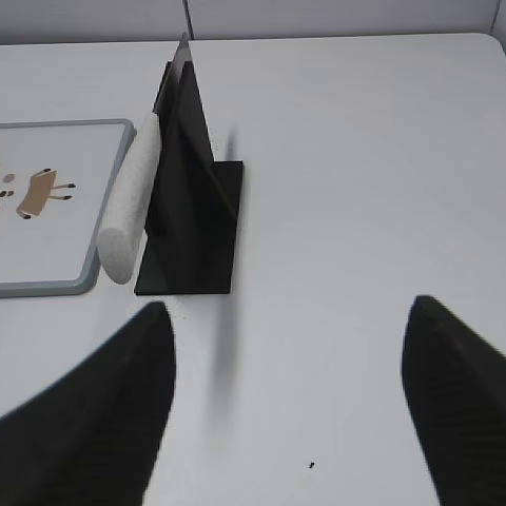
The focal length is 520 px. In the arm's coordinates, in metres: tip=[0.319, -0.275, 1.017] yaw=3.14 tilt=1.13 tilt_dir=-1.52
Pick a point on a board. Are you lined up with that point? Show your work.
Board: at (27, 231)
Spot straight below the gripper: below the image
Gap right in the image: about -0.253 m
Gap up in the image: about 0.250 m
Image right, in the arm's axes = (cos(yaw), sin(yaw)) = (cos(3.14), sin(3.14)) = (-1.000, 0.002)
Image up, in the arm's axes = (-sin(yaw), cos(yaw)) = (-0.002, -1.000)
Move = gap right * image right + gap up * image up = -0.253 * (-1.000, 0.002) + 0.250 * (-0.002, -1.000) = (0.253, -0.251) m
Target = tip + move = (0.319, -0.275) + (0.253, -0.251) = (0.572, -0.526) m
Distance to move = sqrt(0.253^2 + (-0.251)^2) = 0.356 m
Lined up (within 0.02 m)? 0.356 >= 0.02, so no
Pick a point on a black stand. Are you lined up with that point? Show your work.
Black stand: at (194, 208)
Spot straight below the gripper: below the image
Gap right in the image: about -0.094 m
Gap up in the image: about 0.235 m
Image right, in the arm's axes = (cos(yaw), sin(yaw)) = (cos(3.14), sin(3.14)) = (-1.000, 0.002)
Image up, in the arm's axes = (-sin(yaw), cos(yaw)) = (-0.002, -1.000)
Move = gap right * image right + gap up * image up = -0.094 * (-1.000, 0.002) + 0.235 * (-0.002, -1.000) = (0.094, -0.235) m
Target = tip + move = (0.319, -0.275) + (0.094, -0.235) = (0.413, -0.510) m
Distance to move = sqrt(0.094^2 + (-0.235)^2) = 0.253 m
Lined up (within 0.02 m)? 0.253 >= 0.02, so no
